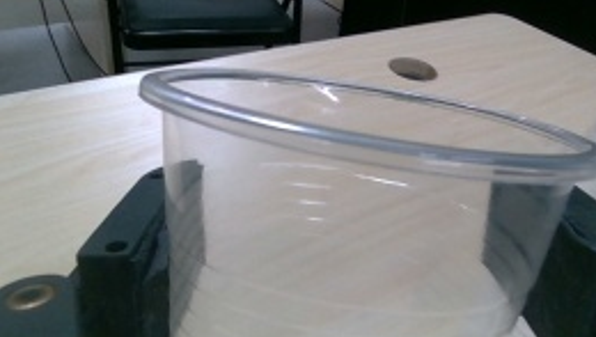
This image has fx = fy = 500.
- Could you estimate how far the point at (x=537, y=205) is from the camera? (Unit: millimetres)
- 63 millimeters.
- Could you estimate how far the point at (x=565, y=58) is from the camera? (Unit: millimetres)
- 567 millimeters.
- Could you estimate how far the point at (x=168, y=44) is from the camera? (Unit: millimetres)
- 1092 millimeters.
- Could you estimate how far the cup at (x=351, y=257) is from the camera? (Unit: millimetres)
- 61 millimeters.
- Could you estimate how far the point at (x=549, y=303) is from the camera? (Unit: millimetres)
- 82 millimeters.
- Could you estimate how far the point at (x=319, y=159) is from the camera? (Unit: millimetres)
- 58 millimeters.
